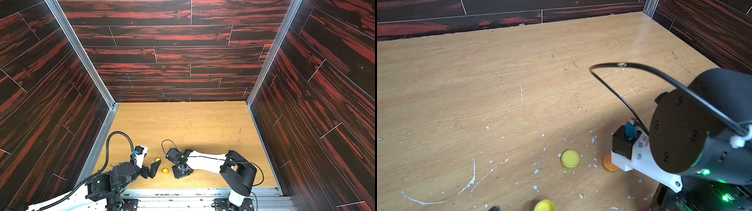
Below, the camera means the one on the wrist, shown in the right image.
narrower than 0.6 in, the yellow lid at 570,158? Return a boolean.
false

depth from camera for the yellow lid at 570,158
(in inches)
12.4 in

